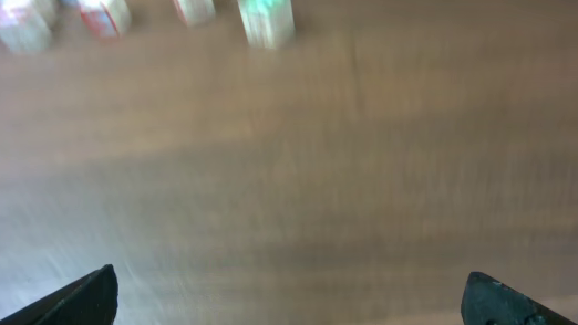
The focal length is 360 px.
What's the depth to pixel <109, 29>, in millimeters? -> 336
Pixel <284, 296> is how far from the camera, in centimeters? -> 16.9
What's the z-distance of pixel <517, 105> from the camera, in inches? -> 8.6
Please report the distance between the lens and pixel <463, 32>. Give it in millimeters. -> 266
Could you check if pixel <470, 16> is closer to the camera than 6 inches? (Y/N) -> N.
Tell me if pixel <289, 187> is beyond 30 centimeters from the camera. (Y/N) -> N.
